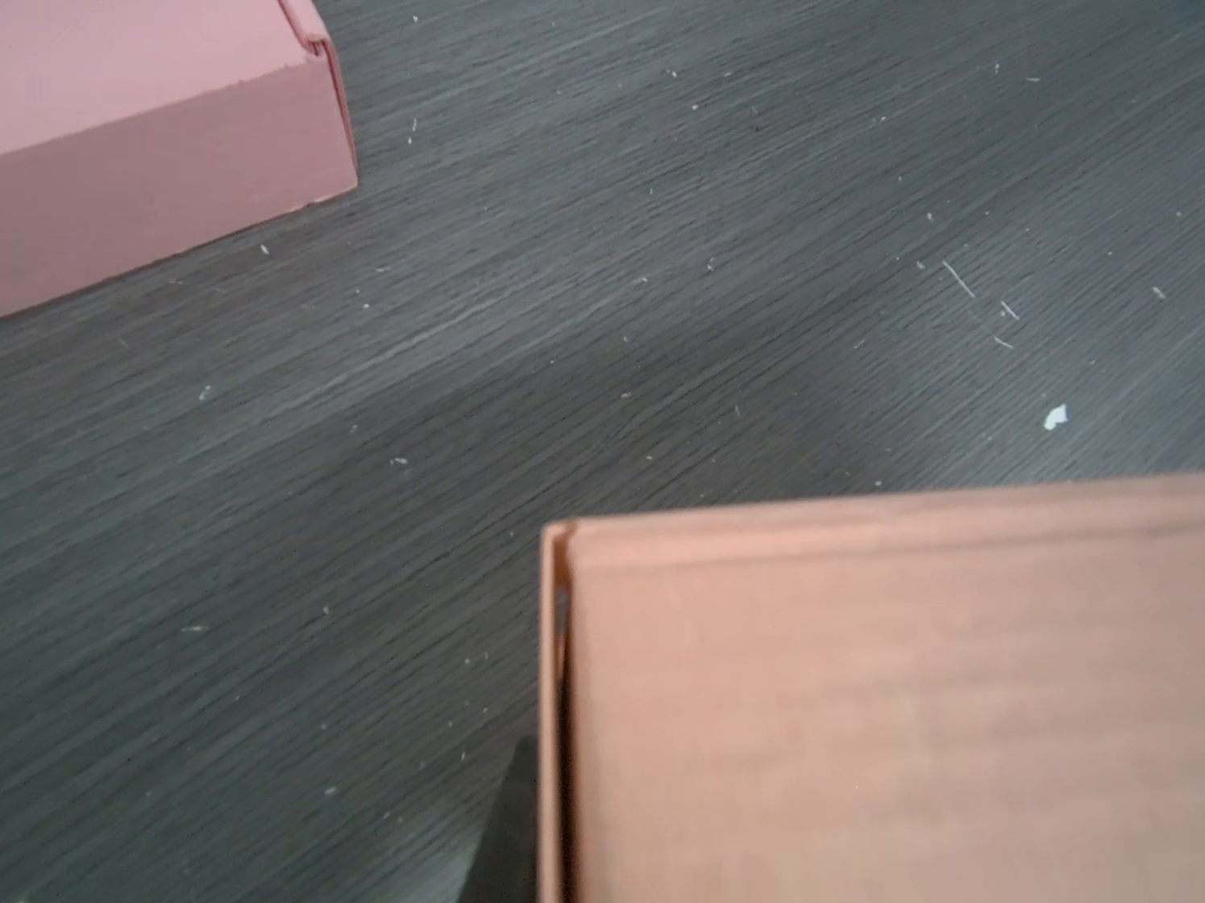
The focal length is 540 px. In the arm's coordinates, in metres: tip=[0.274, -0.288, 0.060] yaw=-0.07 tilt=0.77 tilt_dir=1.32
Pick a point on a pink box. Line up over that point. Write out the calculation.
Pink box: at (11, 149)
Where the gripper would land: (525, 729)
Gap right in the image ~ -0.111 m
Gap up in the image ~ 0.112 m
Image right, in the arm's axes = (cos(yaw), sin(yaw)) = (cos(-0.07), sin(-0.07)) = (0.998, -0.070)
Image up, in the arm's axes = (-sin(yaw), cos(yaw)) = (0.070, 0.998)
Move = gap right * image right + gap up * image up = -0.111 * (0.998, -0.070) + 0.112 * (0.070, 0.998) = (-0.103, 0.120) m
Target = tip + move = (0.274, -0.288) + (-0.103, 0.120) = (0.171, -0.168) m
Distance to move = sqrt((-0.103)**2 + 0.120**2) = 0.158 m
Lined up before the move (within 0.02 m)? 0.158 >= 0.02, so no
